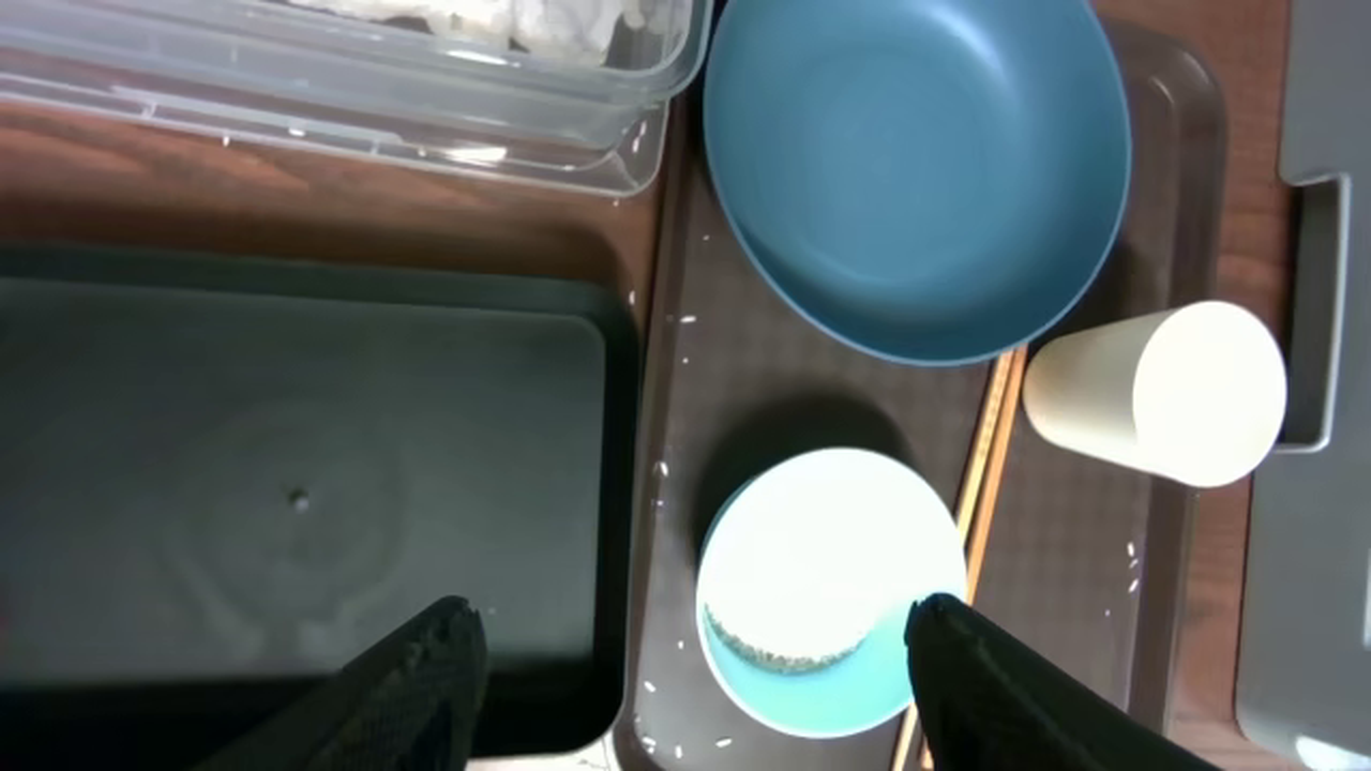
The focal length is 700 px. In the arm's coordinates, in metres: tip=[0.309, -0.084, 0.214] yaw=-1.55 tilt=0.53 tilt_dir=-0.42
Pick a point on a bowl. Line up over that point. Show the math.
Bowl: pixel (840, 512)
Going straight down, the gripper lands at: (568, 472)
Gap right in the picture ≈ 0.125 m
Gap up in the picture ≈ -0.020 m
Picture right, in the arm's axes = (cos(yaw), sin(yaw)) = (cos(-1.55), sin(-1.55)) = (0.021, -1.000)
Picture up, in the arm's axes = (-sin(yaw), cos(yaw)) = (1.000, 0.021)
Move = gap right · picture right + gap up · picture up = 0.125 · (0.021, -1.000) + (-0.020) · (1.000, 0.021) = (-0.017, -0.125) m
Goal = tip + move = (0.309, -0.084) + (-0.017, -0.125) = (0.292, -0.209) m
Length of the move = √((-0.017)² + (-0.125)²) = 0.126 m
Lined up already (within 0.02 m)? 0.126 ≥ 0.02, so no
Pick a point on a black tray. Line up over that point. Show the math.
Black tray: pixel (315, 446)
Going straight down, the gripper lands at: (568, 472)
Gap right in the picture ≈ -0.103 m
Gap up in the picture ≈ 0.012 m
Picture right, in the arm's axes = (cos(yaw), sin(yaw)) = (cos(-1.55), sin(-1.55)) = (0.021, -1.000)
Picture up, in the arm's axes = (-sin(yaw), cos(yaw)) = (1.000, 0.021)
Move = gap right · picture right + gap up · picture up = -0.103 · (0.021, -1.000) + 0.012 · (1.000, 0.021) = (0.010, 0.103) m
Goal = tip + move = (0.309, -0.084) + (0.010, 0.103) = (0.319, 0.019) m
Length of the move = √(0.010² + 0.103²) = 0.103 m
Lined up already (within 0.02 m)? 0.103 ≥ 0.02, so no
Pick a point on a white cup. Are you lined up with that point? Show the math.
White cup: pixel (1153, 388)
Going straight down, the gripper lands at: (568, 472)
Gap right in the picture ≈ 0.222 m
Gap up in the picture ≈ 0.037 m
Picture right, in the arm's axes = (cos(yaw), sin(yaw)) = (cos(-1.55), sin(-1.55)) = (0.021, -1.000)
Picture up, in the arm's axes = (-sin(yaw), cos(yaw)) = (1.000, 0.021)
Move = gap right · picture right + gap up · picture up = 0.222 · (0.021, -1.000) + 0.037 · (1.000, 0.021) = (0.042, -0.221) m
Goal = tip + move = (0.309, -0.084) + (0.042, -0.221) = (0.351, -0.305) m
Length of the move = √(0.042² + (-0.221)²) = 0.225 m
Lined up (within 0.02 m)? 0.225 ≥ 0.02, so no
